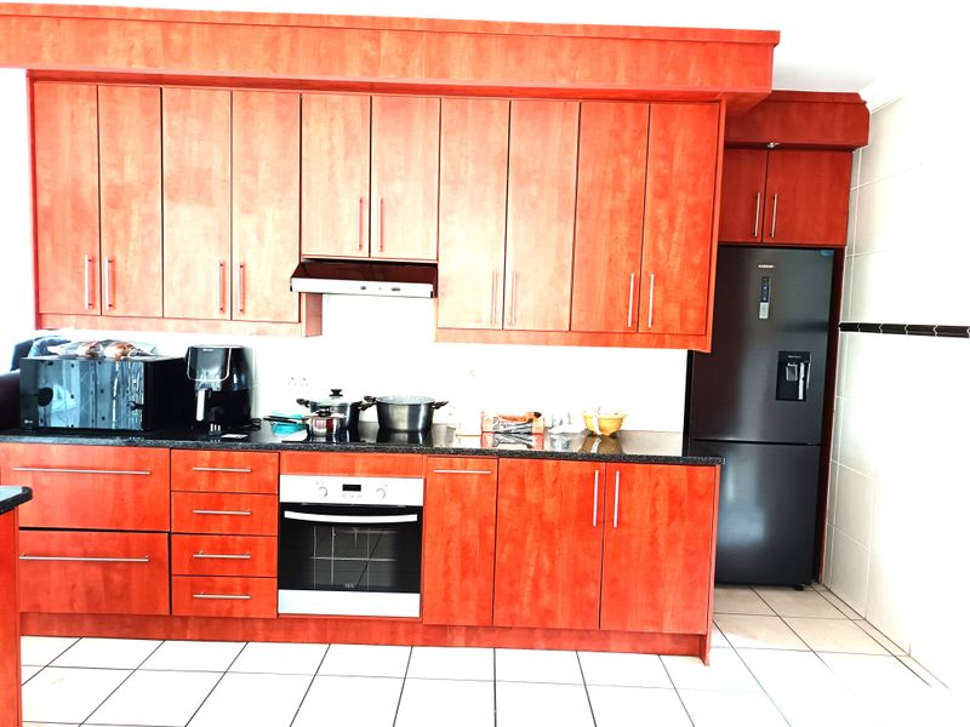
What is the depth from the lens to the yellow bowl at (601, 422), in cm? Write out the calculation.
Edges: (582, 416), (625, 417)
Actual size across the view ≈ 20.3 cm
Size in pixels = sqrt((625 - 582)^2 + (417 - 416)^2) = 43 px
Focal length ≈ 670 px
Depth = focal length * actual size / size in pixels = 670 * 20.3 / 43 = 316.3 cm
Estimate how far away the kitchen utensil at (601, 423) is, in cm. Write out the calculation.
Edges: (582, 417), (624, 420)
Actual size across the view ≈ 20.0 cm
Size in pixels = sqrt((624 - 582)^2 + (420 - 417)^2) = 42 px
Depth = focal length * actual size / size in pixels = 670 * 20.0 / 42 = 319.0 cm
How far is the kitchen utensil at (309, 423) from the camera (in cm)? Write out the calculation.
Edges: (263, 419), (347, 426)
Actual size across the view ≈ 37.2 cm
Size in pixels = sqrt((347 - 263)^2 + (426 - 419)^2) = 84 px
Depth = focal length * actual size / size in pixels = 670 * 37.2 / 84 = 296.7 cm
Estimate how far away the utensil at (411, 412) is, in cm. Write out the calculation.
Edges: (366, 399), (447, 401)
Actual size across the view ≈ 37.9 cm
Size in pixels = sqrt((447 - 366)^2 + (401 - 399)^2) = 81 px
Depth = focal length * actual size / size in pixels = 670 * 37.9 / 81 = 313.5 cm
